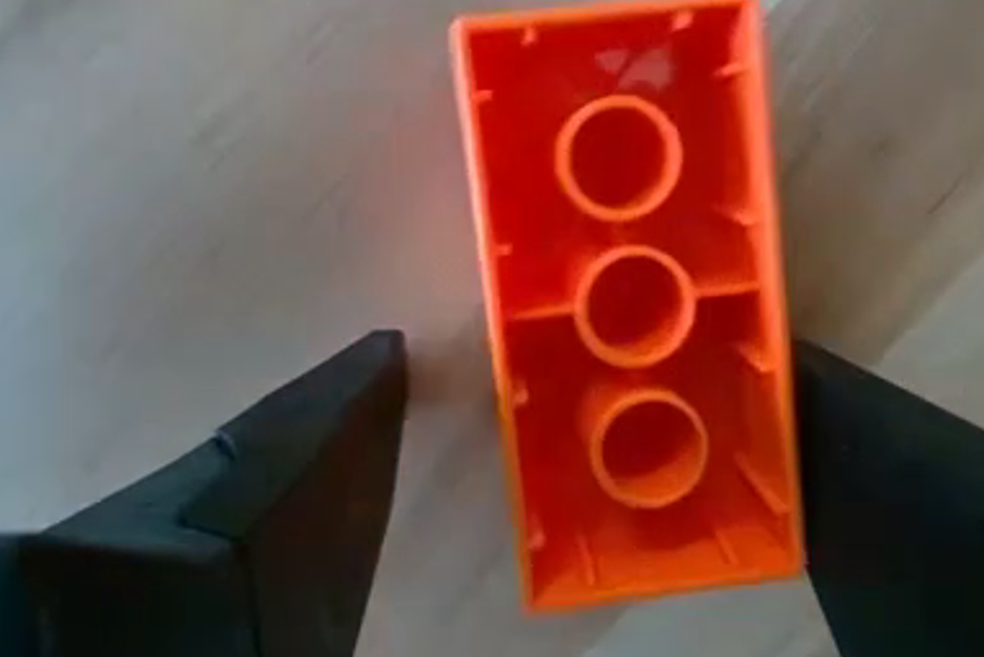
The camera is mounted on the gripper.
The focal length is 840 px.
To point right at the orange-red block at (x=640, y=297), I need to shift 0.003m right and 0.017m up.
